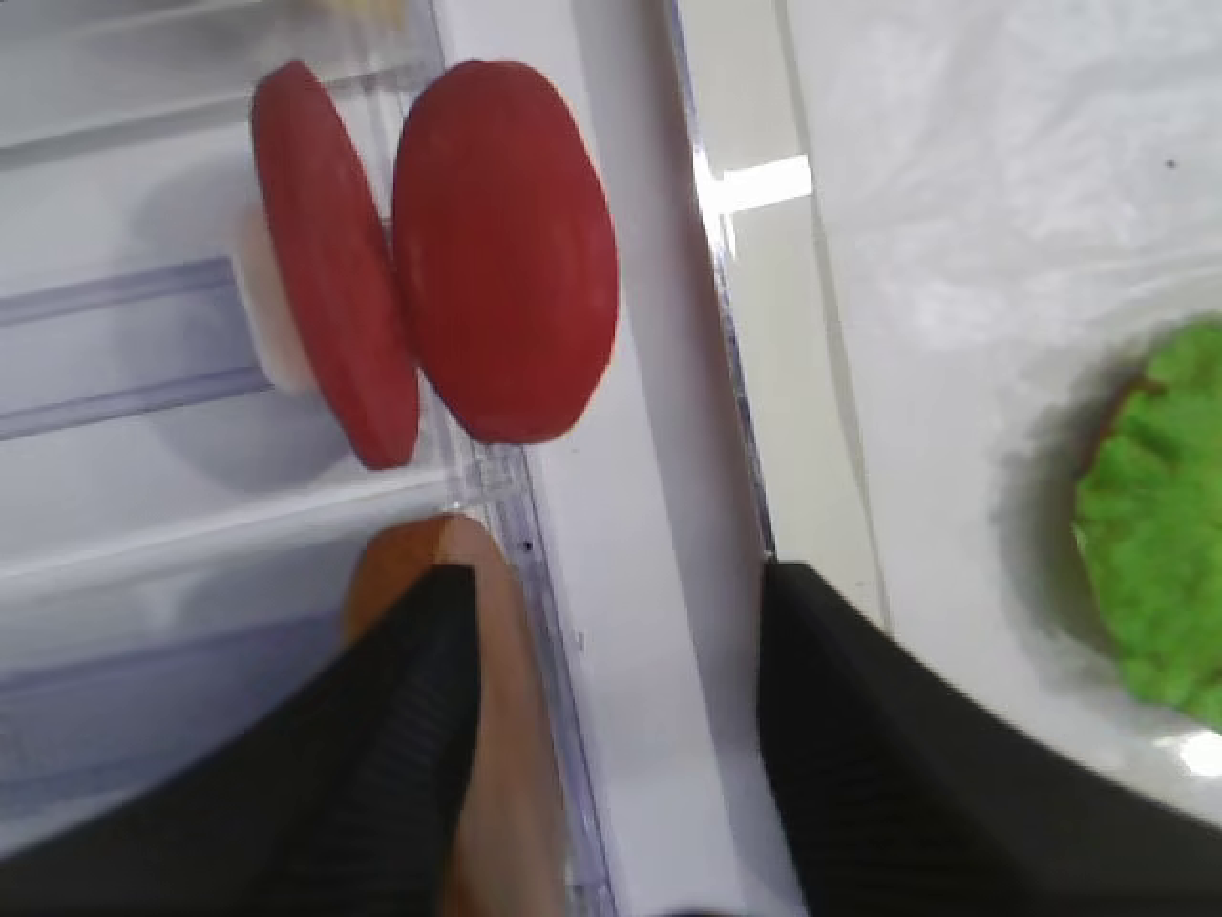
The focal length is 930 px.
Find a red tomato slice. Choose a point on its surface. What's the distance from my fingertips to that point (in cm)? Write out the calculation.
Where the fingertips would meet: pixel (621, 630), depth ≈ 12.1 cm
Red tomato slice: pixel (329, 239), depth ≈ 17.2 cm
Forward = object depth - fingertip depth = 17.2 - 12.1 = 5.1 cm
Right of the fingertips ≈ -5.3 cm
Down from the fingertips ≈ -6.0 cm
Straight-line distance = √(forward² + right² + down²) = √(5.1² + (-5.3)² + (-6.0)²) = 9.5 cm
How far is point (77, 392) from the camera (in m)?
0.247
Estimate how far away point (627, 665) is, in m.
0.259
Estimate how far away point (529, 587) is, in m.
0.253
